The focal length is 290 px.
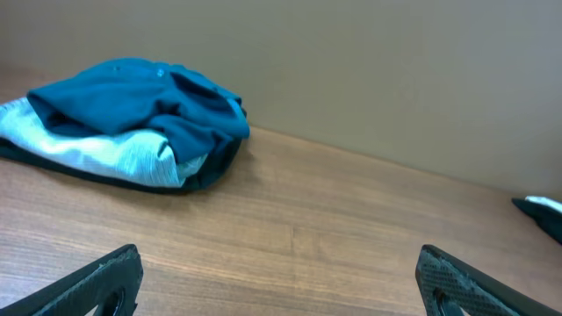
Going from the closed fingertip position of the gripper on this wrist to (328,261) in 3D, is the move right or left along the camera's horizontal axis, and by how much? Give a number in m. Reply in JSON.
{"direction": "right", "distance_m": 0.060}

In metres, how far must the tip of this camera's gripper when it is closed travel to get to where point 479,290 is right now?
0.056

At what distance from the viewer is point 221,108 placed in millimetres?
394

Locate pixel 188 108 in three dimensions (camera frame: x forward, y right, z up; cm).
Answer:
(35.5, -11.5, 6.2)

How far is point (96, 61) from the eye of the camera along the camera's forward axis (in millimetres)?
548

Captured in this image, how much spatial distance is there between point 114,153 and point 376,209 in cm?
39.5

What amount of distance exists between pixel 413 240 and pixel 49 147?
504mm

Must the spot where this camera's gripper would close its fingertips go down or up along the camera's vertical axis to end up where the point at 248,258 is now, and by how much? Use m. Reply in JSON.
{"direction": "down", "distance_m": 0.079}

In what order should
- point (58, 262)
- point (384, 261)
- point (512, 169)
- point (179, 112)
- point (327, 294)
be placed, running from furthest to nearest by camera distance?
1. point (512, 169)
2. point (384, 261)
3. point (179, 112)
4. point (327, 294)
5. point (58, 262)

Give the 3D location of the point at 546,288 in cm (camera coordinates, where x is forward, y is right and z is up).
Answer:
(43.4, 40.7, -19.9)

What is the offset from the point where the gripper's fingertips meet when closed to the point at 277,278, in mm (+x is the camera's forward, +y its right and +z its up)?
(215, -3, -97)

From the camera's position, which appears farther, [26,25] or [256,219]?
[26,25]

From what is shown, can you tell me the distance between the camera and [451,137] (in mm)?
638

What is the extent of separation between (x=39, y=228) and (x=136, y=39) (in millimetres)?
381

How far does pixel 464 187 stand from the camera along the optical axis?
671 millimetres

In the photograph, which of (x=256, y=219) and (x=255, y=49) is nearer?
(x=256, y=219)

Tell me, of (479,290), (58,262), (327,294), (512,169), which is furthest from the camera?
(512,169)

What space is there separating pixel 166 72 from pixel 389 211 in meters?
0.419

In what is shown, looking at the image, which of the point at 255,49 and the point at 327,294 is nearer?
the point at 327,294

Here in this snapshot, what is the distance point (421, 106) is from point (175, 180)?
1.676 ft

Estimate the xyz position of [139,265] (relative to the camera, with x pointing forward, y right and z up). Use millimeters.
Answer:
(95, -48, -36)

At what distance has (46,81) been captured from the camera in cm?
53.2

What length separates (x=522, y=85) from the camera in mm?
574

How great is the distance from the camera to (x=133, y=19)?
1.665 ft

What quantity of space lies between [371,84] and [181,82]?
368 mm

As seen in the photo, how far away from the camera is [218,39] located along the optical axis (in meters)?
0.524

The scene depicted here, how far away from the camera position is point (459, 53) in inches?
21.20
